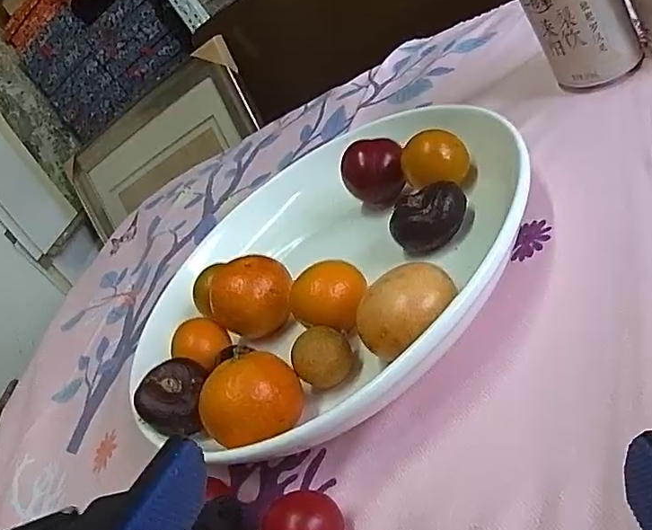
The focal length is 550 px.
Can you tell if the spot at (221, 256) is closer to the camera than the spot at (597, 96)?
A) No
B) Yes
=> A) No
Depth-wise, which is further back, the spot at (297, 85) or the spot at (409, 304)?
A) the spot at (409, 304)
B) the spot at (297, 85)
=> B) the spot at (297, 85)
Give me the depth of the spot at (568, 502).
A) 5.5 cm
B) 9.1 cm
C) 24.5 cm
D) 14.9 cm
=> D) 14.9 cm
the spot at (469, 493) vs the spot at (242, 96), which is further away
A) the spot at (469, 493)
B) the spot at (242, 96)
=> B) the spot at (242, 96)
